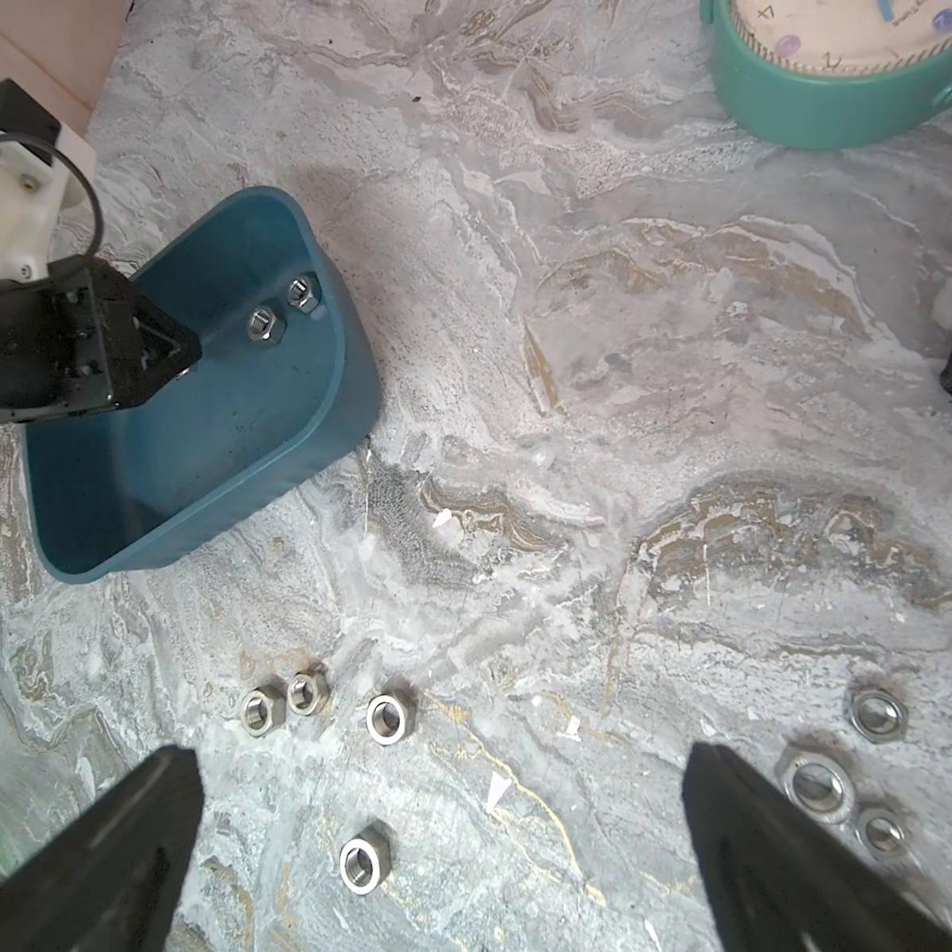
sideways move to the dark teal storage box seen at x=146, y=477: 228 mm to the left
the dark teal storage box seen at x=146, y=477 depth value: 400 mm
